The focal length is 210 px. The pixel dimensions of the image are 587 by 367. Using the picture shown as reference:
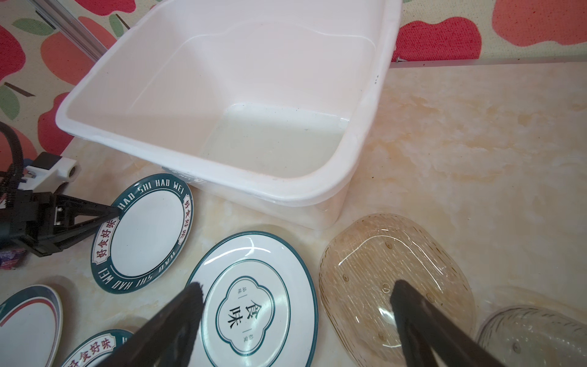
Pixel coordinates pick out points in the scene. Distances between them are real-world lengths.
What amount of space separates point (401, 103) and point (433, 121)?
58 millimetres

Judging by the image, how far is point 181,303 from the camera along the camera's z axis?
81 mm

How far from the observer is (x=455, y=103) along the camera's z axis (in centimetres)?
32.2

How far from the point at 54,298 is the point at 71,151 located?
0.345 m

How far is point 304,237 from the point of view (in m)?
0.285

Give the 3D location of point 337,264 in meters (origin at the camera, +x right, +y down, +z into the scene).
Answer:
(0.053, 0.106, 0.261)

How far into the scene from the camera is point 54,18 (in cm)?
50.7

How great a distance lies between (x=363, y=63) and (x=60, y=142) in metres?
0.773

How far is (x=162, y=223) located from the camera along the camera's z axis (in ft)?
1.139

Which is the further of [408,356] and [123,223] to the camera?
[123,223]

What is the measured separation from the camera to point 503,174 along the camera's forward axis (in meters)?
0.262

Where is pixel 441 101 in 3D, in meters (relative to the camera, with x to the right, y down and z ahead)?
(0.231, -0.110, 0.329)

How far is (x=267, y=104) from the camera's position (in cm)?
40.2

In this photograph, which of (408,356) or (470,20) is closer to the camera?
(408,356)

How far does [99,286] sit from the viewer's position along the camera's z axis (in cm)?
32.3

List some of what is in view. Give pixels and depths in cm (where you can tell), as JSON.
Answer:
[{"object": "amber glass plate", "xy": [391, 279]}, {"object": "plastic bin", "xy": [269, 64], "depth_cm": 32.9}, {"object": "white clover-marked plate", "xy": [253, 305], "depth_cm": 26.2}]

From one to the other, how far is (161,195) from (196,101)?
17.1 cm
